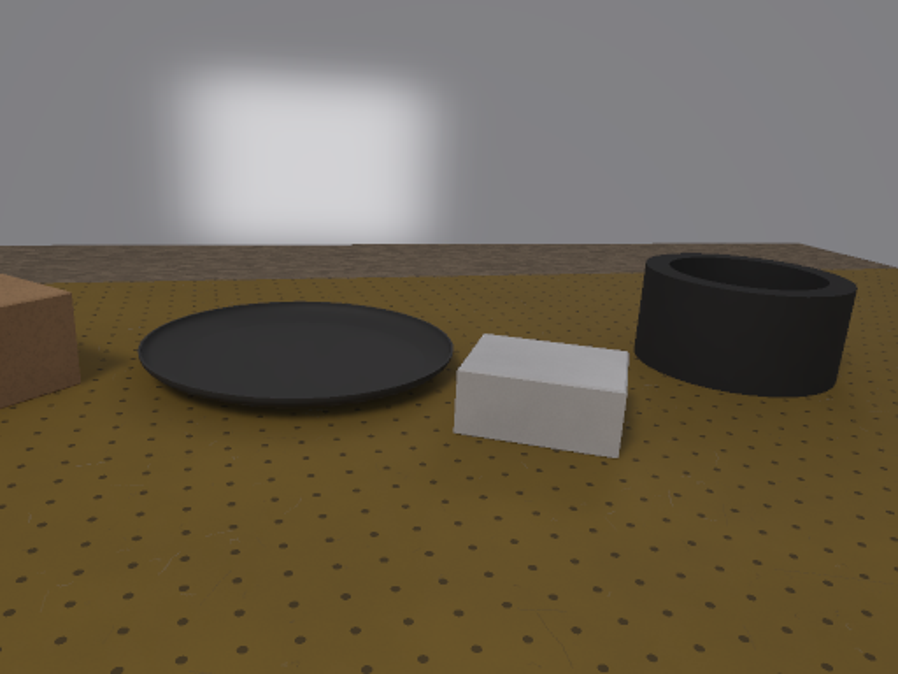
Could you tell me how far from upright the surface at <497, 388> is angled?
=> 0°.
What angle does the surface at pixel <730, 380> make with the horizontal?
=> 90°.
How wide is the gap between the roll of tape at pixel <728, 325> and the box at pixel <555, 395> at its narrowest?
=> 5.7 centimetres.
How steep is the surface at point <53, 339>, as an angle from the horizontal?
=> 90°.
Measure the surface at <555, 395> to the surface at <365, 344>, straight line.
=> 13.2 centimetres.
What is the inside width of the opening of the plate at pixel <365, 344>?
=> 14.0 centimetres.
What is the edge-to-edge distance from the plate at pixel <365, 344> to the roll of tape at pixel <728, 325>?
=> 10.0 centimetres.
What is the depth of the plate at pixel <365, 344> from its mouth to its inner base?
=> 0.8 centimetres.
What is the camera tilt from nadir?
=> 73°.
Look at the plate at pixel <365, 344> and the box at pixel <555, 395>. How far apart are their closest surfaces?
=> 1.5 centimetres.
